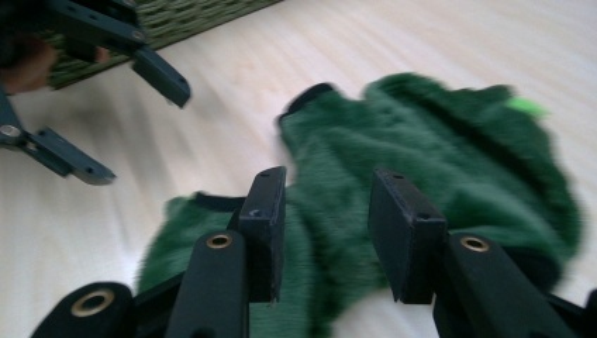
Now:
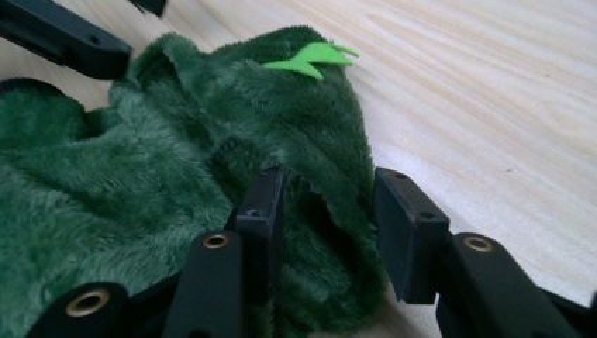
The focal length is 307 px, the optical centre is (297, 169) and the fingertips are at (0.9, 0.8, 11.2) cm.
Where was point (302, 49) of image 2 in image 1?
[511, 99]
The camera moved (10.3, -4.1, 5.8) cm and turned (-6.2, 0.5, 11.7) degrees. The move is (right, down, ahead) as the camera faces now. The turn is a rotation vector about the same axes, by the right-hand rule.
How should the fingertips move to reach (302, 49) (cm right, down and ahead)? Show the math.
In image 1: (511, 99)
Lens distortion: small
Without the rotation = (511, 99) rotated by (6.2, -0.5, -11.7) degrees = (493, 20)
Parallax in x = 493 − 302 = 191 px
Pixels from centre = 493 − 297 = 196 px
Depth = (focal length × move right − pixels from centre × move ahead) ÷ parallax = (307 × 10.3 − 196 × 5.8) ÷ 191 = (3162.1 − 1136.8) ÷ 191 = 2025.3 ÷ 191 = 10.6 cm
Right of the camera = (x − centre x) × depth ÷ focal length = (302 − 297) × 10.6 ÷ 307 = 0.2 cm
Down from the camera = (y − centre y) × depth ÷ focal length = (49 − 169) × 10.6 ÷ 307 = -4.1 cm
Offset = (right, down, depth) − fingertips = (0.2, -4.1, 10.6) − (0.9, 0.8, 11.2) = (-0.7, -4.9, -0.6) cm
Between the fingers? no
